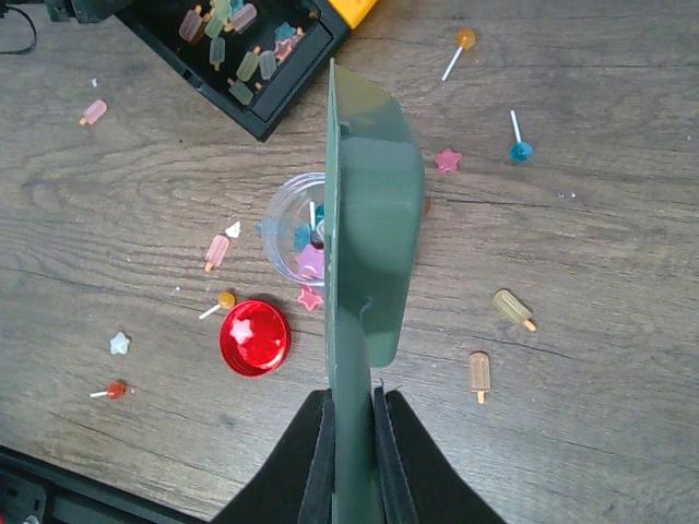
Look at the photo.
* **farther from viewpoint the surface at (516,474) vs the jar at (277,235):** surface at (516,474)
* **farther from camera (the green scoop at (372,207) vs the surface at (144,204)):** surface at (144,204)
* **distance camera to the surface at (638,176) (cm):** 29.8
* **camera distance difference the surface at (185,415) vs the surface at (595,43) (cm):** 7.0
